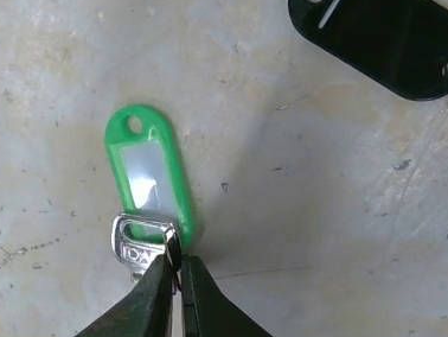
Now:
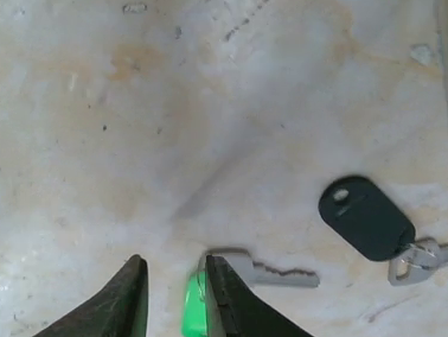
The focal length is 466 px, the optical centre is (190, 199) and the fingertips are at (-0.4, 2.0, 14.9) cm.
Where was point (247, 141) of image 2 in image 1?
out of view
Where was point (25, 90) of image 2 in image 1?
out of view
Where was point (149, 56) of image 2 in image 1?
out of view
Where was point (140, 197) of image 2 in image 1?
[73, 47]
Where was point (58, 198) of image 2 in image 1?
out of view
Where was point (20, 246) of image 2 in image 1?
out of view
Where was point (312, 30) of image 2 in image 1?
out of view
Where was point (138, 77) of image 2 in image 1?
out of view
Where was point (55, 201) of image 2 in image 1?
out of view
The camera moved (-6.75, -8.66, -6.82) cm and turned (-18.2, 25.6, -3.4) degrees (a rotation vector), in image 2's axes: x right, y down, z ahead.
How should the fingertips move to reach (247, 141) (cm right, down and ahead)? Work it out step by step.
In image 1: out of view, so can't triangulate
Depth by eye ≈ 15.0 cm
Right of the camera = (x − centre x) × depth ÷ focal length = (247 − 190) × 15.0 ÷ 466 = 1.8 cm
Down from the camera = (y − centre y) × depth ÷ focal length = (141 − 199) × 15.0 ÷ 466 = -1.9 cm
Offset = (right, down, depth) − fingertips = (1.8, -1.9, 15.0) − (-0.4, 2.0, 14.9) = (2.2, -3.9, 0.1) cm
Between the fingers? no
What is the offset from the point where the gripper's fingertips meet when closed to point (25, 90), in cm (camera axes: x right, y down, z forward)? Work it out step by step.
In image 1: out of view, so can't triangulate
Depth by eye ≈ 13.1 cm
Right of the camera = (x − centre x) × depth ÷ focal length = (25 − 190) × 13.1 ÷ 466 = -4.6 cm
Down from the camera = (y − centre y) × depth ÷ focal length = (90 − 199) × 13.1 ÷ 466 = -3.1 cm
Offset = (right, down, depth) − fingertips = (-4.6, -3.1, 13.1) − (-0.4, 2.0, 14.9) = (-4.2, -5.1, -1.8) cm
Between the fingers? no
